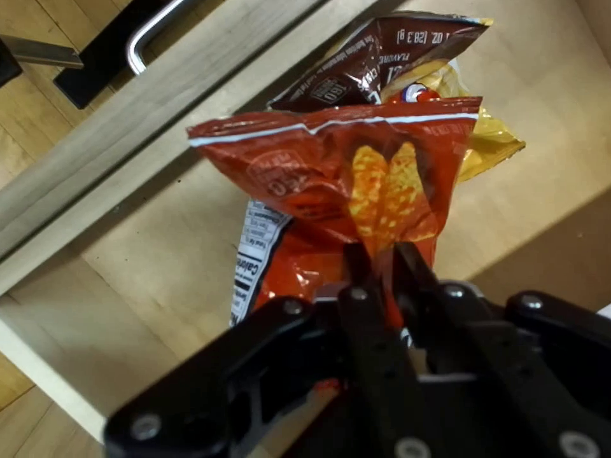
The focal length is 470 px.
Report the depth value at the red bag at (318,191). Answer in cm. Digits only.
15.1
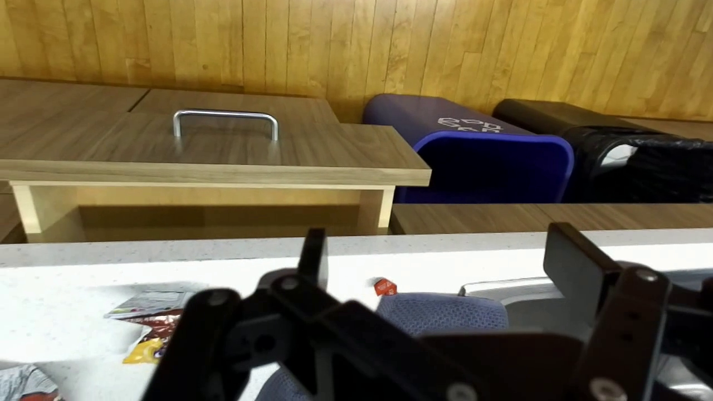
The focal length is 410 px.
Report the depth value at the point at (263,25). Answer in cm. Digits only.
103.3
